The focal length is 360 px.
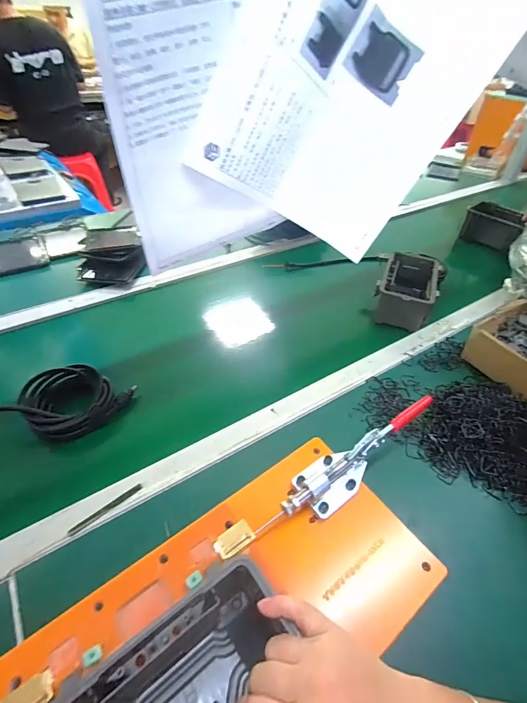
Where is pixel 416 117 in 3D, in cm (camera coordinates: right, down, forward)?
(13.1, -20.0, 30.5)

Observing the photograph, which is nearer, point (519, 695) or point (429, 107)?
point (429, 107)

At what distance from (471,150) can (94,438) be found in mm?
1662

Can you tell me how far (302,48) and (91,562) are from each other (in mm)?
508

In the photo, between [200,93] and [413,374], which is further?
[413,374]

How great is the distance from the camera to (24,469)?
1.978 ft

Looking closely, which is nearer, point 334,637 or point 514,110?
point 334,637

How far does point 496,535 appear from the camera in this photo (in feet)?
1.411

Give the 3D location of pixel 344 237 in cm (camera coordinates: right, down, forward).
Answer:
(8.0, -11.2, 35.2)

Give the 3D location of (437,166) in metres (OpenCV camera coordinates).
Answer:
(0.670, -0.713, 1.374)

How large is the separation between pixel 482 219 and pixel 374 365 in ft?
2.063

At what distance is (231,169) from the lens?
28.7 cm

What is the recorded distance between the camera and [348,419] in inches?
21.14

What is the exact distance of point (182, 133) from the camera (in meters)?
0.252

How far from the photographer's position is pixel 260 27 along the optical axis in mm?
239

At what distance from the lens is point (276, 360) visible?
916 mm

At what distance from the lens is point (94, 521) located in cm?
41.7

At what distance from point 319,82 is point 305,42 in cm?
3.1

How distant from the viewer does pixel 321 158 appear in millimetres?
332

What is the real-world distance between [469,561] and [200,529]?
12.85 inches

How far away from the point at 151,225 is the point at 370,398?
0.423 m

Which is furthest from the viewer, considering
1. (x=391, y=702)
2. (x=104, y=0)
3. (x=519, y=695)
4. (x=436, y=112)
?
(x=519, y=695)

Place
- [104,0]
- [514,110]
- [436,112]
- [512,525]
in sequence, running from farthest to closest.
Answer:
1. [514,110]
2. [512,525]
3. [436,112]
4. [104,0]
